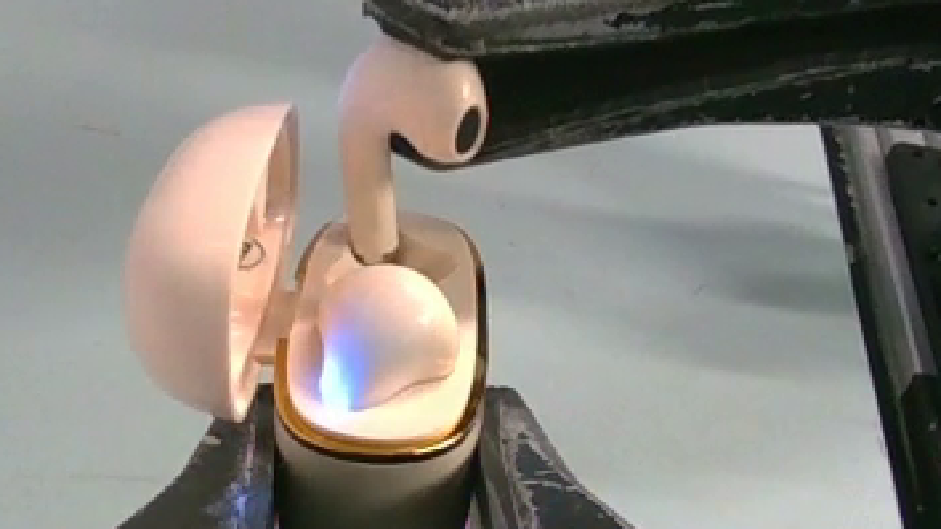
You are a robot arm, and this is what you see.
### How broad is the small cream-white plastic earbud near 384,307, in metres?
0.014 m

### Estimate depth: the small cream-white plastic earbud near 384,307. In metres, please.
0.121 m

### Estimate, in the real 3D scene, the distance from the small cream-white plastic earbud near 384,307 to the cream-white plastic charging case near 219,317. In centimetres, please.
1.7 cm

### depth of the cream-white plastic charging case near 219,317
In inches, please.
4.6 in

